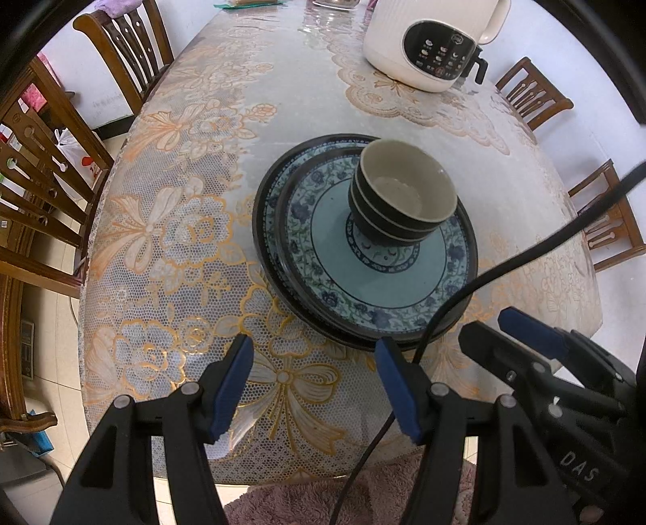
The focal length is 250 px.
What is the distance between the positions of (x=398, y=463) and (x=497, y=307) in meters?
0.162

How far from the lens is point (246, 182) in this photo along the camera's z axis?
181 millimetres

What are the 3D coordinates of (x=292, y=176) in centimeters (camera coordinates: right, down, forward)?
(-1.4, -6.9, 16.2)

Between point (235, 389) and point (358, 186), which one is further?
point (358, 186)

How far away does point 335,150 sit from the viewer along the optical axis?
0.574 ft

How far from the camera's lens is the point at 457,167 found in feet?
0.746

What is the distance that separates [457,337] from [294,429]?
140 millimetres

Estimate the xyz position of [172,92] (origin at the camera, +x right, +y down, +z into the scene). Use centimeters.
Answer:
(-17.8, -23.2, 21.0)

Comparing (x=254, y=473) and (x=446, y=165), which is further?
(x=446, y=165)

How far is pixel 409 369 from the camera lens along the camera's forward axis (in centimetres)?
8.6

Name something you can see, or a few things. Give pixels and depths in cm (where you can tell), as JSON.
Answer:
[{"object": "white cooker", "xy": [428, 45]}, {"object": "lace tablecloth", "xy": [174, 226]}, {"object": "nested bowls", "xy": [404, 194], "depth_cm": 13.9}, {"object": "black cable", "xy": [504, 263]}]

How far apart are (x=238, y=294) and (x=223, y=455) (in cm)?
11.2

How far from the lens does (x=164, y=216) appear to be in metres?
0.164

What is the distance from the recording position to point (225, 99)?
0.692 feet

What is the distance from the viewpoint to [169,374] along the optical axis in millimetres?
134

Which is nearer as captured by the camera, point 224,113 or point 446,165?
point 224,113

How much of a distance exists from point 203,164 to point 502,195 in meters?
0.338

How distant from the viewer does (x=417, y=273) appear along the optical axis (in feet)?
0.524
